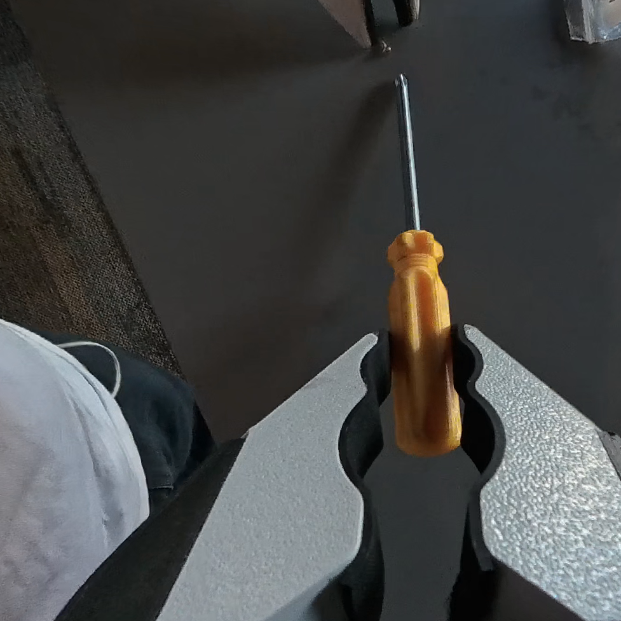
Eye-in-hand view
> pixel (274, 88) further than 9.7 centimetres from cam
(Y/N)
Y.
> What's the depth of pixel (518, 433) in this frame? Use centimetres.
8.6 centimetres.
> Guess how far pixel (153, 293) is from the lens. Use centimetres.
18.3 centimetres.
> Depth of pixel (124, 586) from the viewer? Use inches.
2.8 inches.
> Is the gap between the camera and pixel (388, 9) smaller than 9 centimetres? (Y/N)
N.
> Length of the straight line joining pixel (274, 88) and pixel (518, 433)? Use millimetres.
161 millimetres.
